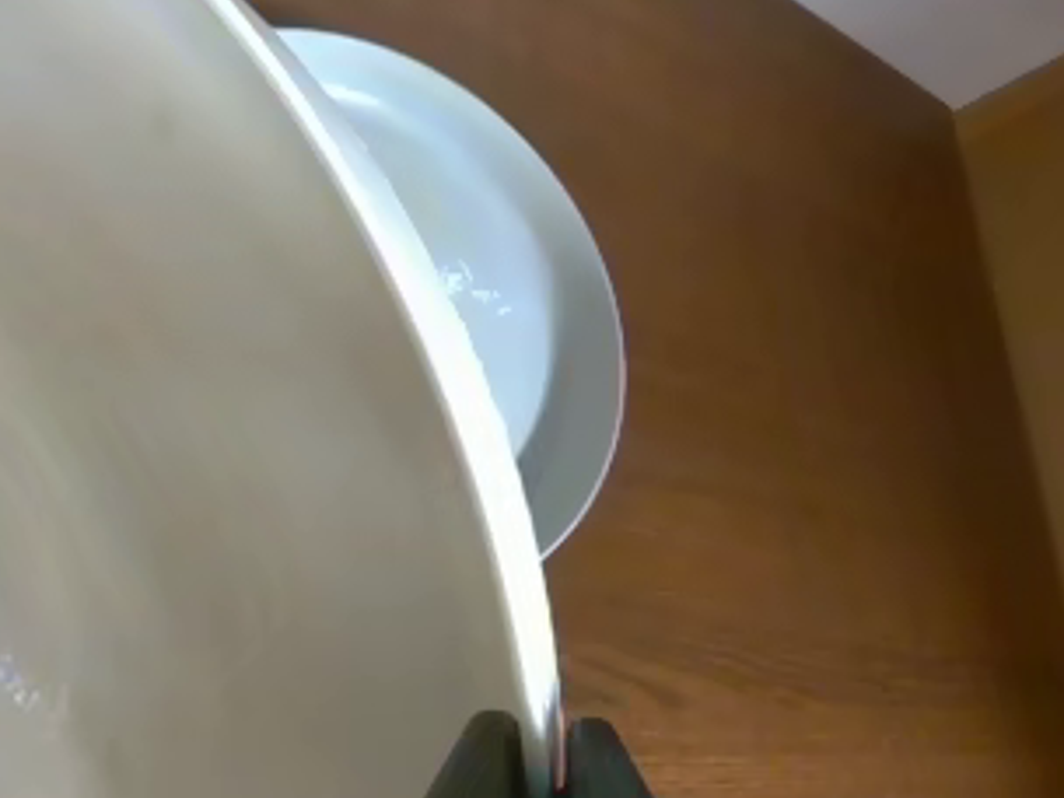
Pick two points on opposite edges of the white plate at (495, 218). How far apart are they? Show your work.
True span ≈ 16.5 cm
Opposite edges: (395, 52), (606, 471)
Span in the image = sqrt((606 - 395)^2 + (471 - 52)^2) = 469 px
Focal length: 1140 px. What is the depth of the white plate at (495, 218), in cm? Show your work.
Distance from the camera = focal length * true span / span in the image = 1140 * 16.5 / 469 = 40.1 cm
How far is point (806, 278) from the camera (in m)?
0.598
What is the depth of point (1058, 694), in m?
0.636
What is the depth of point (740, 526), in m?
0.490
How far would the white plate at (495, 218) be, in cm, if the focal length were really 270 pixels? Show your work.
Distance from the camera = focal length * true span / span in the image = 270 * 16.5 / 469 = 9.5 cm
